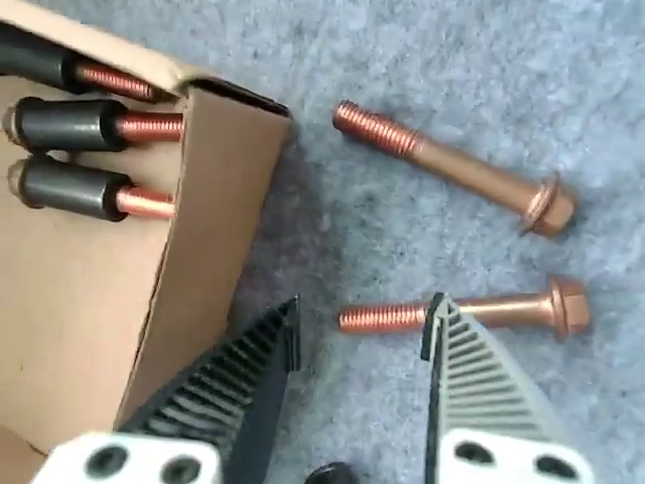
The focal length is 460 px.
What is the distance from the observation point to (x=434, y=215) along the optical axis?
13.5 cm

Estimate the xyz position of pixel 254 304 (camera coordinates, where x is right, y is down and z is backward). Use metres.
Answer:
(-0.021, 0.023, -0.153)

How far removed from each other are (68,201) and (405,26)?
0.122 meters

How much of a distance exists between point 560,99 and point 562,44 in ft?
0.046

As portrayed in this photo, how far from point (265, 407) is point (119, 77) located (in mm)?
112

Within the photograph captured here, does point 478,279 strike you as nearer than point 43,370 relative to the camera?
Yes

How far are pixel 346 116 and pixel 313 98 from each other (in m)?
0.012

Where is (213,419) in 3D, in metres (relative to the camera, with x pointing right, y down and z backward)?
(-0.019, 0.034, -0.084)

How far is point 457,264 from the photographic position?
137 mm

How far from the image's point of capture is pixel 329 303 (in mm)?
146

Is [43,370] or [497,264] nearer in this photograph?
[497,264]

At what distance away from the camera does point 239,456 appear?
0.081 m

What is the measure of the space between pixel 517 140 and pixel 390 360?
0.250 feet

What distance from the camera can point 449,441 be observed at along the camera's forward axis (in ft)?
0.245

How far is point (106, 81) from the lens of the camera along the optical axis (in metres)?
0.148

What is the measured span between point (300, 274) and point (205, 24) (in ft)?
0.266

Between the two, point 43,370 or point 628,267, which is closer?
point 628,267

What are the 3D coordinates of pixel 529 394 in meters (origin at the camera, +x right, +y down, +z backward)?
(0.041, 0.031, -0.089)

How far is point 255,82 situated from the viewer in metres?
0.137

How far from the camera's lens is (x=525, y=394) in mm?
89

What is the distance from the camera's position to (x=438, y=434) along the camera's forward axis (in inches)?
3.11
